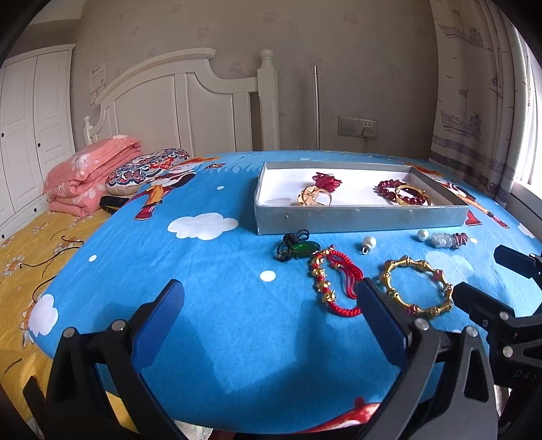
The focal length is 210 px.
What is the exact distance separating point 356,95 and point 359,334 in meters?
0.915

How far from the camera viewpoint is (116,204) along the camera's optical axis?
0.598 m

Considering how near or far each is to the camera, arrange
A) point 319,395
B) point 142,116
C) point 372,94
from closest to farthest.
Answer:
point 319,395 < point 372,94 < point 142,116

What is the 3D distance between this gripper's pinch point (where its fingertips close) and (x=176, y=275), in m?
0.091

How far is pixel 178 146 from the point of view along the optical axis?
38.30 inches

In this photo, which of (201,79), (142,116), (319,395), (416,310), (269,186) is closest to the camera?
(319,395)

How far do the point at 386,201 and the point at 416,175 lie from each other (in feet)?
0.438

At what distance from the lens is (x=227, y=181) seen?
367 millimetres

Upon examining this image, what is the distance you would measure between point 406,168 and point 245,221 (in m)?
0.322

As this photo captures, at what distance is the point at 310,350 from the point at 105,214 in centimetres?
92.1

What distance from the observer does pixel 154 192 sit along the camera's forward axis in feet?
1.137

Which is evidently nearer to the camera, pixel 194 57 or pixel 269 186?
pixel 269 186

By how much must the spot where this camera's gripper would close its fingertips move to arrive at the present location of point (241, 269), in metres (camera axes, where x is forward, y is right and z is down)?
(0.042, -0.024, 0.005)

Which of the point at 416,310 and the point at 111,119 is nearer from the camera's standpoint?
the point at 416,310

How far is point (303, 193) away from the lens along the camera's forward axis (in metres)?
0.241

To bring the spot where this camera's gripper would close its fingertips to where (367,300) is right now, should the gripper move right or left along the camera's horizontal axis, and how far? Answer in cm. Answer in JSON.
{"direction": "right", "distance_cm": 5.0}

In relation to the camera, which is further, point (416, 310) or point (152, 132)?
point (152, 132)

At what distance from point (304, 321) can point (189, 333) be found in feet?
0.253

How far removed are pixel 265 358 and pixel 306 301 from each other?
52 mm

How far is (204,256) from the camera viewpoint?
19.0 cm

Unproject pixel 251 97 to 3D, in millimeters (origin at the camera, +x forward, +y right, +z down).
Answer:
(794, -83, -545)

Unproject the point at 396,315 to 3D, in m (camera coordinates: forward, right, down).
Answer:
(0.069, 0.052, 0.038)

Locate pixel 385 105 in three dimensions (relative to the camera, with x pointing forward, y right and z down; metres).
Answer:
(0.699, 0.498, -0.510)

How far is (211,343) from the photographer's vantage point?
0.113 metres

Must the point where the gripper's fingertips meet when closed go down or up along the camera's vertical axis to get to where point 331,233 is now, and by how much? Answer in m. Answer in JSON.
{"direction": "up", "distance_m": 0.024}

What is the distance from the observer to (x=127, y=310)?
12.9cm

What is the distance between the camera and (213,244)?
0.669ft
